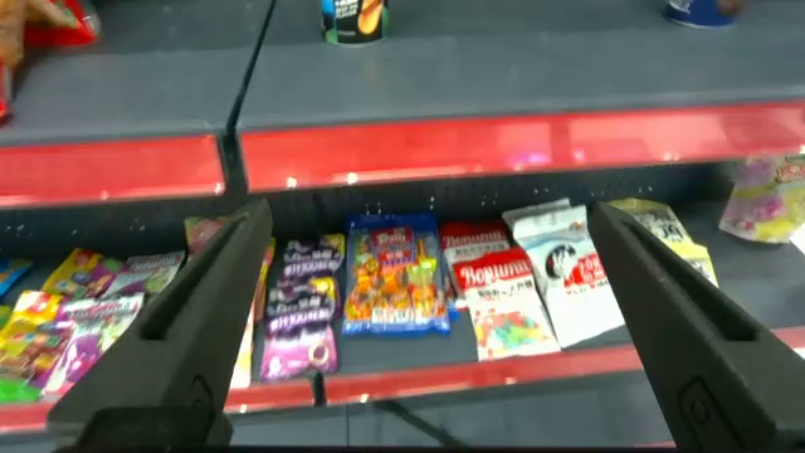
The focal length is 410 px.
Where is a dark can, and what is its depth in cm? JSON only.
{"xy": [361, 19], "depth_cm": 37.0}
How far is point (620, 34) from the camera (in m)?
0.40
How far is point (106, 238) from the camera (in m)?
0.74
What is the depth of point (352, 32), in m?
0.38
